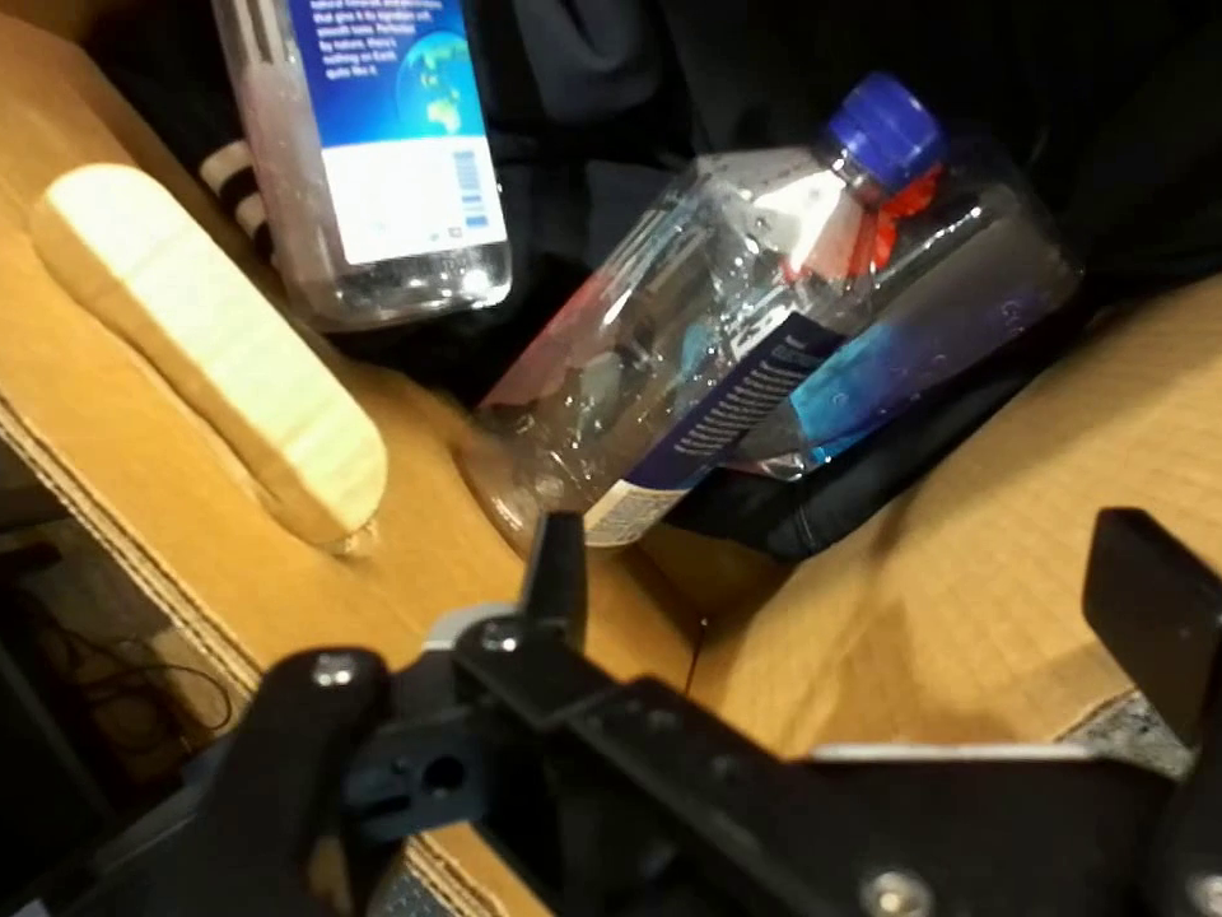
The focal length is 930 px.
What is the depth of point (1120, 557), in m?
0.152
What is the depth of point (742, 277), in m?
0.281
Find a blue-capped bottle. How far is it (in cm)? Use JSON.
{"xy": [724, 297], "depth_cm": 28.6}
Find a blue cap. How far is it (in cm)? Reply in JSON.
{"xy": [884, 125], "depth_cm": 27.3}
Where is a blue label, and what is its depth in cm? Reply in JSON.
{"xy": [798, 345], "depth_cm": 28.8}
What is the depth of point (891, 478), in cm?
38.2
